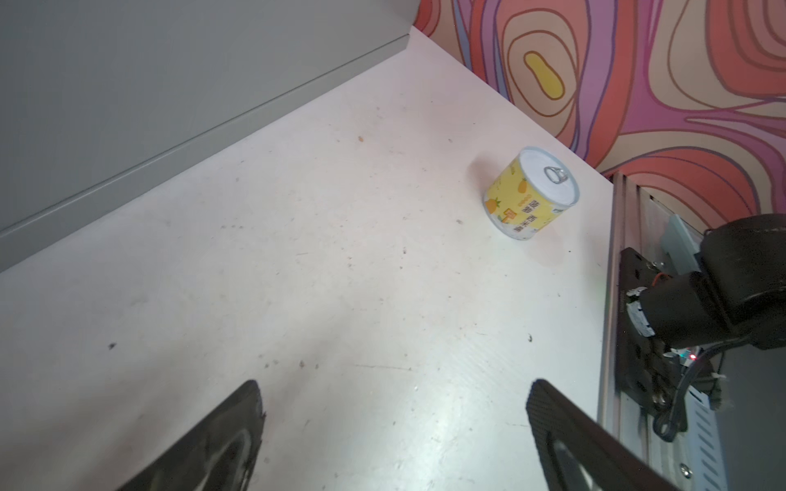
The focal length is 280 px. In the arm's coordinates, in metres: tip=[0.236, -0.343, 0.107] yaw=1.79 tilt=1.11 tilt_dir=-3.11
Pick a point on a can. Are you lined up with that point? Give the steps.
Can: pixel (533, 191)
Spot straight below the gripper: (338, 421)
Offset right in the image ~ 0.157 m
Offset up in the image ~ 0.174 m
Image right, in the arm's axes = (cos(yaw), sin(yaw)) = (cos(1.79), sin(1.79)) = (-0.217, 0.976)
Image up, in the arm's axes = (-sin(yaw), cos(yaw)) = (-0.976, -0.217)
Move = offset right * image right + offset up * image up = 0.157 * (-0.217, 0.976) + 0.174 * (-0.976, -0.217) = (-0.204, 0.115) m
Goal = tip + move = (0.236, -0.343) + (-0.204, 0.115) = (0.032, -0.228) m
Distance to move = sqrt((-0.204)**2 + 0.115**2) = 0.234 m
Lined up (within 0.02 m)? 0.234 >= 0.02, so no
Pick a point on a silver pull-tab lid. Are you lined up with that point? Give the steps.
Silver pull-tab lid: pixel (558, 176)
Spot straight below the gripper: (338, 421)
Offset right in the image ~ 0.197 m
Offset up in the image ~ 0.205 m
Image right, in the arm's axes = (cos(yaw), sin(yaw)) = (cos(1.79), sin(1.79)) = (-0.217, 0.976)
Image up, in the arm's axes = (-sin(yaw), cos(yaw)) = (-0.976, -0.217)
Move = offset right * image right + offset up * image up = 0.197 * (-0.217, 0.976) + 0.205 * (-0.976, -0.217) = (-0.243, 0.148) m
Goal = tip + move = (0.236, -0.343) + (-0.243, 0.148) = (-0.007, -0.195) m
Distance to move = sqrt((-0.243)**2 + 0.148**2) = 0.285 m
Lined up (within 0.02 m)? 0.285 >= 0.02, so no
